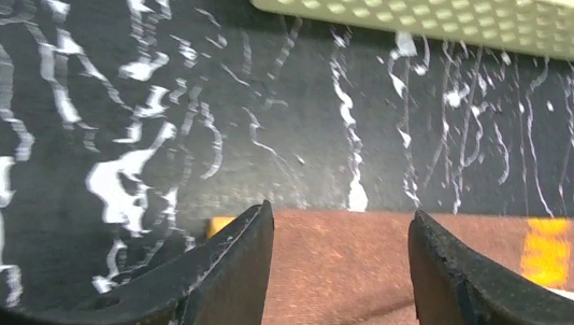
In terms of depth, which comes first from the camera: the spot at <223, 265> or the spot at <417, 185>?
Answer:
spot at <223, 265>
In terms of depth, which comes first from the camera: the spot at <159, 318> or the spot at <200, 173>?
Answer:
spot at <159, 318>
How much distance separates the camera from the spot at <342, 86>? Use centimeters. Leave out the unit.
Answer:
27.6
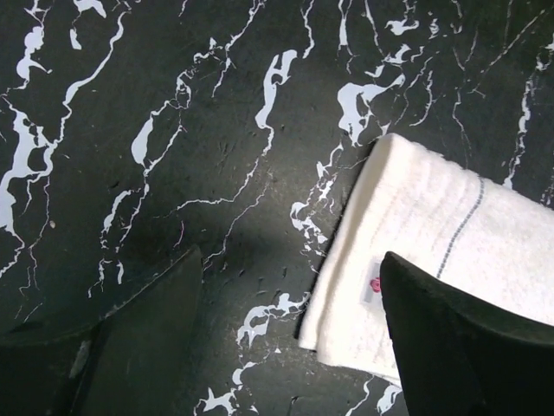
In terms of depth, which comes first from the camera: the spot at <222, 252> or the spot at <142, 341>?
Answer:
spot at <142, 341>
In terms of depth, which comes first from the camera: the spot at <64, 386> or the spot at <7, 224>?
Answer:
spot at <64, 386>
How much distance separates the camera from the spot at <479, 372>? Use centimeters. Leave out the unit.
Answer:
6.7
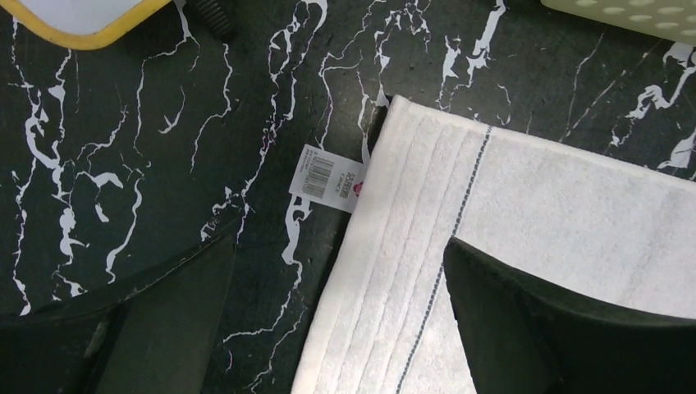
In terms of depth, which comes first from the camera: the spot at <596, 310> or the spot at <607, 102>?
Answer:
spot at <596, 310>
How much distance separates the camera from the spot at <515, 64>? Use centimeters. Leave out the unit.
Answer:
19.6
